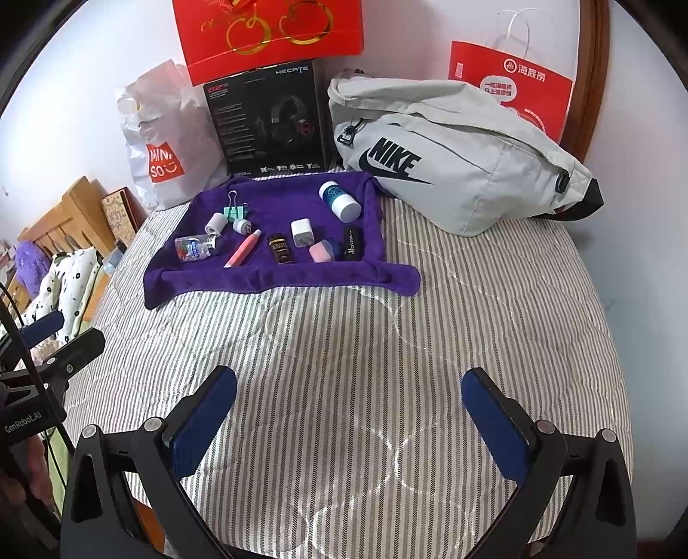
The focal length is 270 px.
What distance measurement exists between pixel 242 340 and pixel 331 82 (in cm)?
42.6

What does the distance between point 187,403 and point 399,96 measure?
43.3 centimetres

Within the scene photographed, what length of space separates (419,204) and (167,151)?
0.46 meters

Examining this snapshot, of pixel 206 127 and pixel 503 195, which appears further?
pixel 206 127

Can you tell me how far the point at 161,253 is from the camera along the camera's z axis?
336 mm

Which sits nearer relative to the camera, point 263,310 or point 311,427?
point 311,427

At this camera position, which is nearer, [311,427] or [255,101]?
[311,427]

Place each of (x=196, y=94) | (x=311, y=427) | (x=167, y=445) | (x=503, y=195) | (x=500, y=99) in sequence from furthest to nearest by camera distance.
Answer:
(x=196, y=94) → (x=500, y=99) → (x=503, y=195) → (x=311, y=427) → (x=167, y=445)

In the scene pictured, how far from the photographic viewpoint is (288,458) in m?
0.22

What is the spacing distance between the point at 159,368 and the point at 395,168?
1.432 feet

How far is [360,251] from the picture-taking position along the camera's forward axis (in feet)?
1.12

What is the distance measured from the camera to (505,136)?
22.9 centimetres

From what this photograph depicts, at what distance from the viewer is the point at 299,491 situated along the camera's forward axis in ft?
0.64

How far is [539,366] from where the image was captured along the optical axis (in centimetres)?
24.7

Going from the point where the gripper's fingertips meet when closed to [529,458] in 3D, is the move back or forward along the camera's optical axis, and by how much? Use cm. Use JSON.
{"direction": "back", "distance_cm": 7.6}

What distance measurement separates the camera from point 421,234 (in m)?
0.37

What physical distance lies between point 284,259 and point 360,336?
0.473ft

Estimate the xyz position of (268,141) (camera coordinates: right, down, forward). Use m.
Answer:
(-0.155, -0.290, 0.433)

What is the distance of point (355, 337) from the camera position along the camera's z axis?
29.0 centimetres

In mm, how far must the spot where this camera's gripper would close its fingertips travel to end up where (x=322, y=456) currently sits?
150

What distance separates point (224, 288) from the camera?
32.6 centimetres

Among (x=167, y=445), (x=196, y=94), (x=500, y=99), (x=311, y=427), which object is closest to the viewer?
(x=167, y=445)

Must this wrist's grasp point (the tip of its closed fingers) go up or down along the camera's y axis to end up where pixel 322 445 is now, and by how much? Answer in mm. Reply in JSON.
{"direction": "down", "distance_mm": 110}

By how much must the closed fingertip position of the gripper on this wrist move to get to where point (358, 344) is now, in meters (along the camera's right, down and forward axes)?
(0.008, 0.020, 0.155)

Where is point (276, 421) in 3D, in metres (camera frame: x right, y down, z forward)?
(-0.074, 0.130, 0.238)

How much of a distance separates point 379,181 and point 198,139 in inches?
14.21

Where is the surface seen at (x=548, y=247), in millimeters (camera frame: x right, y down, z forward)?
(339, -77, 354)
